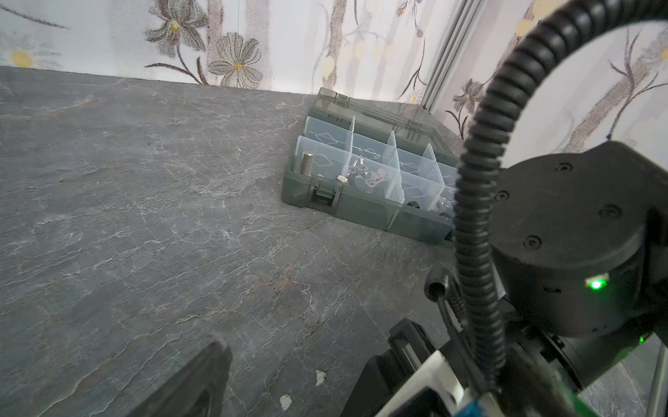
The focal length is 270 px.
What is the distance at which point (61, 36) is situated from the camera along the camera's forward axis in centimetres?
41.4

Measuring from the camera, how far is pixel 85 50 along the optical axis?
1.417 feet

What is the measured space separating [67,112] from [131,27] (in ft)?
0.593

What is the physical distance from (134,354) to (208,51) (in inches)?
18.74

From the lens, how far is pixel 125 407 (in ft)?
0.601

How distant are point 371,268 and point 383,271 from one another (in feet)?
0.047

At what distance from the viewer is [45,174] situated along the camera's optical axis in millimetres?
282

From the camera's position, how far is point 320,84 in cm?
65.0

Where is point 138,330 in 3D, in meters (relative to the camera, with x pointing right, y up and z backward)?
(-0.138, -0.081, -0.213)

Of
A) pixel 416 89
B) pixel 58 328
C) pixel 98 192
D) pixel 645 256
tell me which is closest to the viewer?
pixel 645 256

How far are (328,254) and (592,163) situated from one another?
0.242 metres

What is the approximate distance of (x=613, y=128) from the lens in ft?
1.688

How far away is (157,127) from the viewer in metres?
0.374

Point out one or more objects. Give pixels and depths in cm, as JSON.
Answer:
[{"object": "box", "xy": [366, 208], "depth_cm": 33.3}]

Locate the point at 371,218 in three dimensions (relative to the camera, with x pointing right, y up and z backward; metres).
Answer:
(0.050, -0.011, -0.344)

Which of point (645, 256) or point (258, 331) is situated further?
point (258, 331)

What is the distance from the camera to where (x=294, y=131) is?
0.468 metres

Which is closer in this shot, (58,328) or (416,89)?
(58,328)
